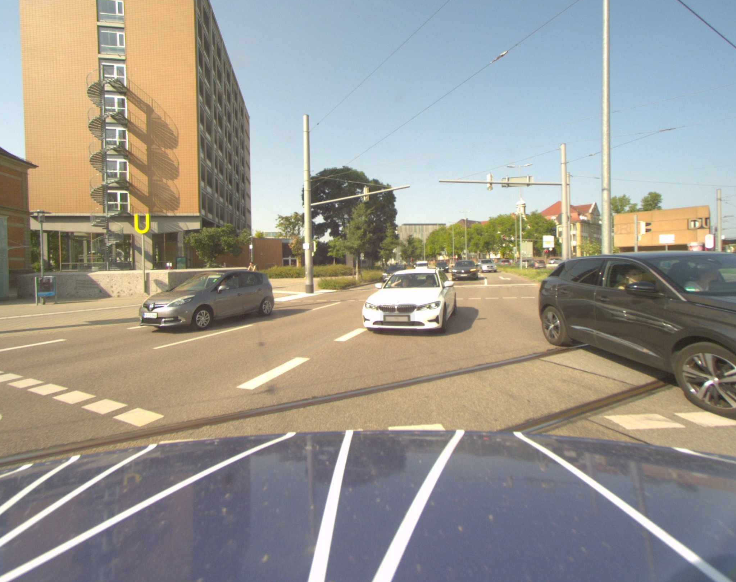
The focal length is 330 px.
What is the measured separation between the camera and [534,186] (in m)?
16.9

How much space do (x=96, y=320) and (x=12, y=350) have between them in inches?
153

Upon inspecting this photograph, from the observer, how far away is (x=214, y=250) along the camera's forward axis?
38385 mm

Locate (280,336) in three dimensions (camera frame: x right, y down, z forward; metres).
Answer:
(-2.23, 1.13, 8.23)

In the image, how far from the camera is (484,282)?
24.9 meters

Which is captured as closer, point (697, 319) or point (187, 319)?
point (697, 319)

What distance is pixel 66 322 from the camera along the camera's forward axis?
10.9 metres

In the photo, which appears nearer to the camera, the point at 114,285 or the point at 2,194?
the point at 114,285

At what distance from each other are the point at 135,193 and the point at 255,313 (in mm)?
35809

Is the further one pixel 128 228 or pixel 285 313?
pixel 128 228

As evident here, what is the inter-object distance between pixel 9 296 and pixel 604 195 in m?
25.9

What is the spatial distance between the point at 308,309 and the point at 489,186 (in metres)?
11.7

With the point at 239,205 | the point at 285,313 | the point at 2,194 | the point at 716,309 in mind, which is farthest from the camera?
the point at 239,205

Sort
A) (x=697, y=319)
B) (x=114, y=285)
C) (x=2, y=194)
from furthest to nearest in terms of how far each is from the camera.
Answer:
(x=2, y=194) > (x=114, y=285) > (x=697, y=319)

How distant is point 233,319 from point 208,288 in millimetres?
1866

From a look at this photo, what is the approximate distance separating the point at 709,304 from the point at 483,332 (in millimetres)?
4436

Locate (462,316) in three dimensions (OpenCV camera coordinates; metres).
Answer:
(2.98, 0.78, 10.78)

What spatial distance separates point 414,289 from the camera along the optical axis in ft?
32.9

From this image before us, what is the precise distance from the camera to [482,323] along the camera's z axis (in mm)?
9294

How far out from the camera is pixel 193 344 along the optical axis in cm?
761

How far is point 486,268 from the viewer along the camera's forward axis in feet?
137

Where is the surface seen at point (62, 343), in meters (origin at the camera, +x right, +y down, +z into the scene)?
(-7.84, 1.35, 8.09)

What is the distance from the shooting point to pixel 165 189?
35.9 metres
